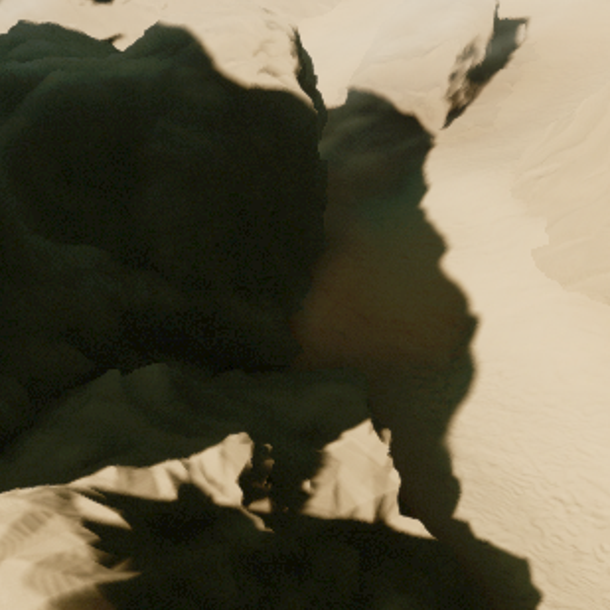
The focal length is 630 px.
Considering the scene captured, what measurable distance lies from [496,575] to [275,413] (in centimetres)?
740

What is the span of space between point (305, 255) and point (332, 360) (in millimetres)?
5695

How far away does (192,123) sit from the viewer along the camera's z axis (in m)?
27.0

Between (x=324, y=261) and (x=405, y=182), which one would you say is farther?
(x=405, y=182)

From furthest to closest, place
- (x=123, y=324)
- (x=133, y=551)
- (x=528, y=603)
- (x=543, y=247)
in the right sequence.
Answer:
(x=543, y=247) > (x=123, y=324) > (x=528, y=603) > (x=133, y=551)

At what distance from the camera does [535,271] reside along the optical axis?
84.3 feet

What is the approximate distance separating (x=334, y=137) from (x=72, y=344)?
2828 centimetres

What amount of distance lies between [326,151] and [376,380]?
21.6m

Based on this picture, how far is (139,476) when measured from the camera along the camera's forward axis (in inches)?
513

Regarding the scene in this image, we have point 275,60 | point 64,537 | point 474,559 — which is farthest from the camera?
point 275,60

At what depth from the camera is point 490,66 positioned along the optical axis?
136ft

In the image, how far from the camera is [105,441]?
48.4 ft

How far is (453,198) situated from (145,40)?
17.2 m

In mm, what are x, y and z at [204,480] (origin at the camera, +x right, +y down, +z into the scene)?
(-2322, 3984, 13833)

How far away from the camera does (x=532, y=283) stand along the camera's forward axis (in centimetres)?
2555

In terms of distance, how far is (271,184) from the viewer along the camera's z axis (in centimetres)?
2725

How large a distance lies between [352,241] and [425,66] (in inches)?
584

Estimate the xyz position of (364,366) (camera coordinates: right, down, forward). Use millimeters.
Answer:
(2185, 2514, 25691)

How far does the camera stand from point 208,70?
28574 millimetres

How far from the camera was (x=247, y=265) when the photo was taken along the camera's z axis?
27.4 meters

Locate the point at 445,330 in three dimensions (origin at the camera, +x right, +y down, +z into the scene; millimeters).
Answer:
(5451, 1133, 26654)

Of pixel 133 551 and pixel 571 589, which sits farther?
pixel 571 589

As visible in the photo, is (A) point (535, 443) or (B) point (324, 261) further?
(B) point (324, 261)
